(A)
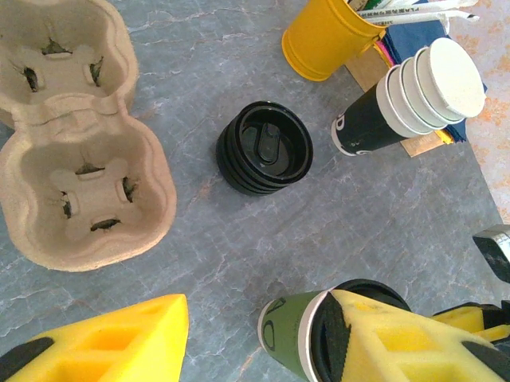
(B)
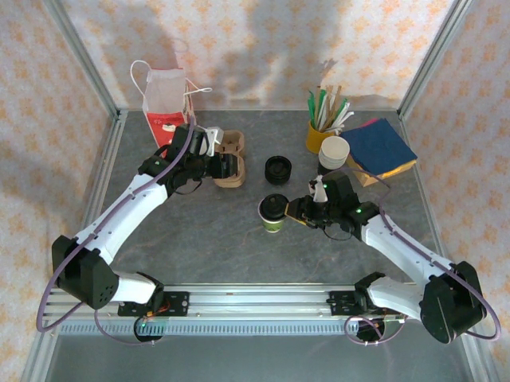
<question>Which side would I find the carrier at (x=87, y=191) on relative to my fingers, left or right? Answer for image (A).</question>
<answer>left</answer>
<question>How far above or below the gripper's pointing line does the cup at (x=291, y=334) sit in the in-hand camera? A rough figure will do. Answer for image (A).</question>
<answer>down 141 mm</answer>
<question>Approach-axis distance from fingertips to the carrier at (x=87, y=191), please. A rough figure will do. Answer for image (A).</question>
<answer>around 154 mm</answer>
